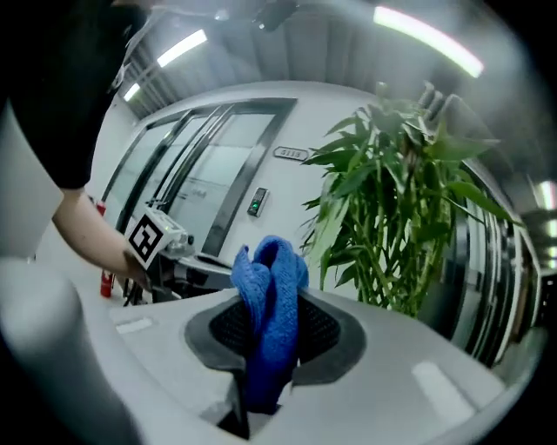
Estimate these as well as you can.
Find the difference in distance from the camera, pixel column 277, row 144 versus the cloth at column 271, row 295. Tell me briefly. Close to 88.0 cm.
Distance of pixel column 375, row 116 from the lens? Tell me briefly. Somewhere near 27.1 cm.
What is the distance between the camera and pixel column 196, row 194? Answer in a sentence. Its depth is about 103.0 cm.
